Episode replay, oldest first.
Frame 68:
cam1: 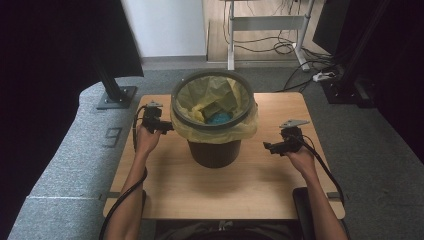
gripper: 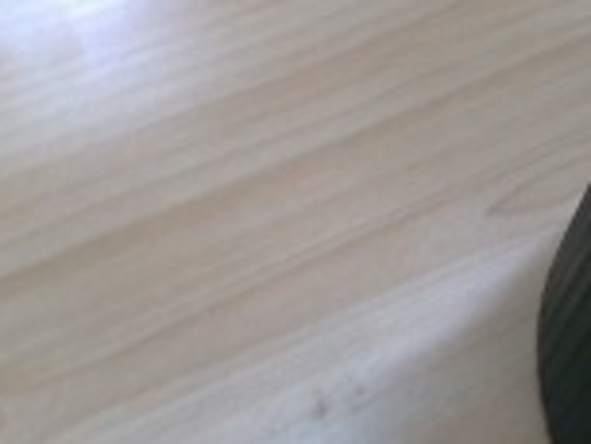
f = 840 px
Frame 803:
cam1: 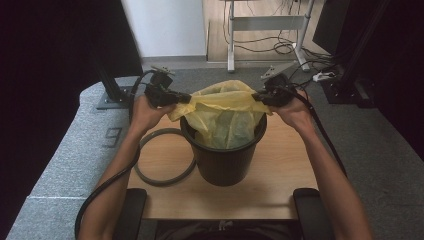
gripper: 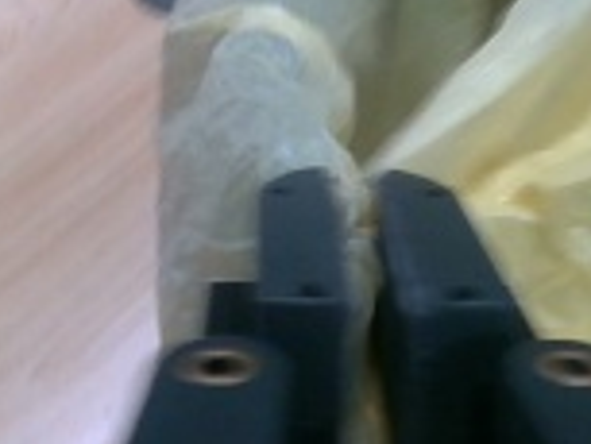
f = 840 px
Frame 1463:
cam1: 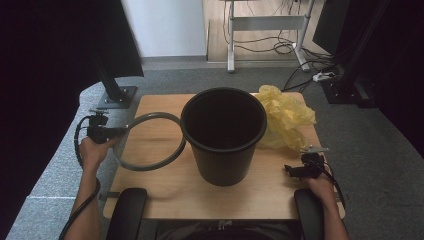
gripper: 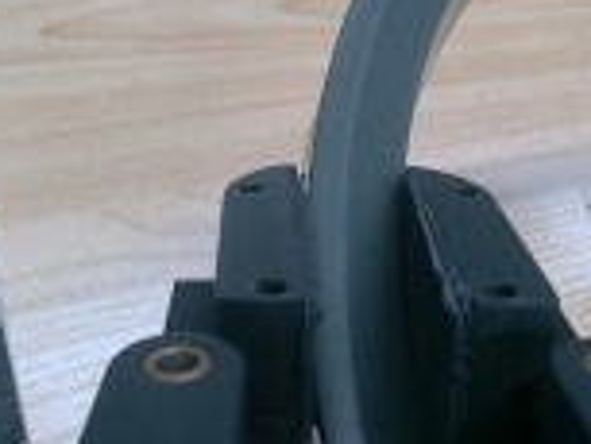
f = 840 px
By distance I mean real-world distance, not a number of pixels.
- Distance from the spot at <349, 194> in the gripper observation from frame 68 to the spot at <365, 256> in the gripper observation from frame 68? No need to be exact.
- About 2 centimeters, straight-line.
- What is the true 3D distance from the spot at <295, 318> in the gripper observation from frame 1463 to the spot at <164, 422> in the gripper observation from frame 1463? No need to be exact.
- My estimate is 2 centimeters.
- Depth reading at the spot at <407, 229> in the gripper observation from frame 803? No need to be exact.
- About 10 centimeters.
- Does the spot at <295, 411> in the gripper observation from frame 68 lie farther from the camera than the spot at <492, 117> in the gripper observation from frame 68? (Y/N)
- N
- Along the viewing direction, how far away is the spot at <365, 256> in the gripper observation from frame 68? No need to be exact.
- Roughly 25 centimeters from the viewpoint.
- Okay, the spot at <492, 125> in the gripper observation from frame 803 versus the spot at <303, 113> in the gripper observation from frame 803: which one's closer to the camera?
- It's the spot at <303, 113> in the gripper observation from frame 803.
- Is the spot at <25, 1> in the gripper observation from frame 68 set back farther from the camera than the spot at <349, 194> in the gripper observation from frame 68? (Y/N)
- Y
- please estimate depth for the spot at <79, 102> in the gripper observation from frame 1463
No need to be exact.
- It's 25 centimeters away.
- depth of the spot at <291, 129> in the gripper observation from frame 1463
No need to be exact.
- I'd estimate 26 centimeters.
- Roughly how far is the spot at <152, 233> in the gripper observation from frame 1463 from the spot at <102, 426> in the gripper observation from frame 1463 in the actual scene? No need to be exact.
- Roughly 17 centimeters in a straight line.
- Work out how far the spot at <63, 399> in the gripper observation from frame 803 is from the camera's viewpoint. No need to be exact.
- Roughly 38 centimeters from the viewpoint.
